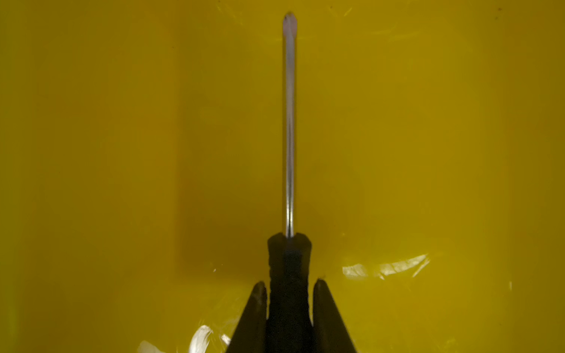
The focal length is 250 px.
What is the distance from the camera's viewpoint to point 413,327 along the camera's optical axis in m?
0.117

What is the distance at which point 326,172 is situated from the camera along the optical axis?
113 millimetres

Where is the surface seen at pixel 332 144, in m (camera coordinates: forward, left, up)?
(0.113, -0.023, 0.014)

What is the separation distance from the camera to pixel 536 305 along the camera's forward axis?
100 millimetres

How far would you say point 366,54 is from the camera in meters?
0.109

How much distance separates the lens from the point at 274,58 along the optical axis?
0.109 metres

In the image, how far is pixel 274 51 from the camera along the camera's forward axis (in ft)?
0.357

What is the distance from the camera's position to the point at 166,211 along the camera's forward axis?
0.363ft

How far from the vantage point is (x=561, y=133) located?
0.085 meters

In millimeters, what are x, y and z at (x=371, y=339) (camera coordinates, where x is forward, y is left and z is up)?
(118, -41, -68)

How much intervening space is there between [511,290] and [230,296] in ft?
0.406

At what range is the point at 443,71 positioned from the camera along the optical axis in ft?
0.357

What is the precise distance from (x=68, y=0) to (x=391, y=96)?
130 millimetres

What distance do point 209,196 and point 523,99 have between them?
137 millimetres

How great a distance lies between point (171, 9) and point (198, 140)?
5.2 centimetres

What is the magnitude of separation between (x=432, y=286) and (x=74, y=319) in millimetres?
146

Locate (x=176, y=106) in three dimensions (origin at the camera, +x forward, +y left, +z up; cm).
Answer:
(10.8, 4.5, 2.9)

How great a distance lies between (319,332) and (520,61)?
0.125 metres
